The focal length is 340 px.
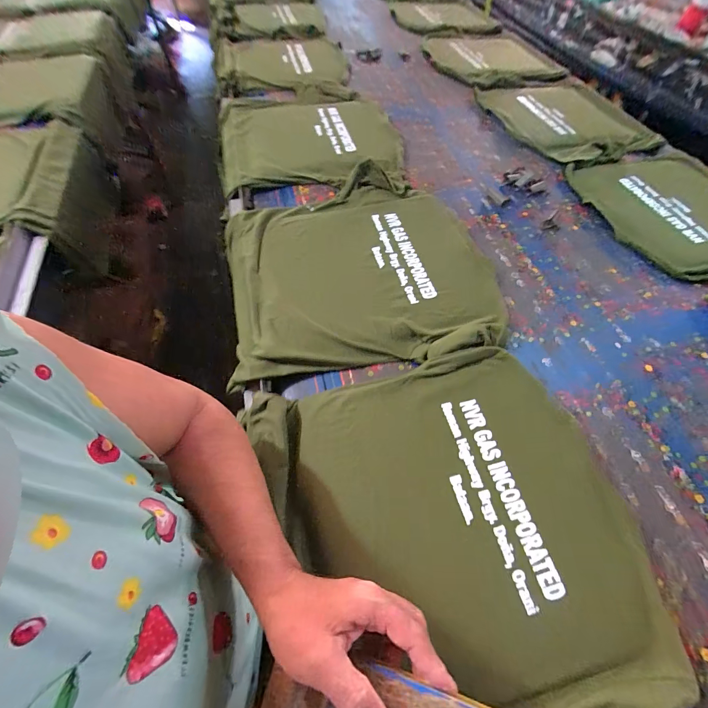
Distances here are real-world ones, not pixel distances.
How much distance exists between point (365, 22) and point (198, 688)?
2281 mm

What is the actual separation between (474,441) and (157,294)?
115.0 centimetres

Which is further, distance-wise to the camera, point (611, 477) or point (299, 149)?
point (299, 149)

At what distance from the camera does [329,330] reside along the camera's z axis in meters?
0.625

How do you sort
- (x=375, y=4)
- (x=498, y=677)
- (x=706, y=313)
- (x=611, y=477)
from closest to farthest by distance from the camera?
(x=498, y=677)
(x=611, y=477)
(x=706, y=313)
(x=375, y=4)

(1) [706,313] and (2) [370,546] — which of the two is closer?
(2) [370,546]

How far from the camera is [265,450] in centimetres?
50.9

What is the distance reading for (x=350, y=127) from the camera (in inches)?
38.44

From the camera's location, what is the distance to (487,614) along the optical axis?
406 mm

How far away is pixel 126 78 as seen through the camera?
1.355 meters

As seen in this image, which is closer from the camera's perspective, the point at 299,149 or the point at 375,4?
the point at 299,149

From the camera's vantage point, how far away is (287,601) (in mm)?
278

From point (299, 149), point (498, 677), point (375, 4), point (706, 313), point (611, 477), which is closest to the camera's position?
point (498, 677)

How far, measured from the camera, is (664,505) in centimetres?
49.2

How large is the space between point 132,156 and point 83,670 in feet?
5.592

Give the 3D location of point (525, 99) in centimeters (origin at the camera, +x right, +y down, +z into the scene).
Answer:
(57.0, -84.6, 111.3)

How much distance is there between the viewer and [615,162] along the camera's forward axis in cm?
92.5

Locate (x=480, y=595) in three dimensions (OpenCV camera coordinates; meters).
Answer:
(0.158, 0.300, 0.417)

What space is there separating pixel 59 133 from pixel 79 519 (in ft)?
4.129

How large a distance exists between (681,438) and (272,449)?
2.165 ft

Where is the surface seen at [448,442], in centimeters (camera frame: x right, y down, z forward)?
(14.4, 13.4, 51.2)

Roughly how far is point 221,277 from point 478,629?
3.664ft

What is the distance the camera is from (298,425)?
0.517 m
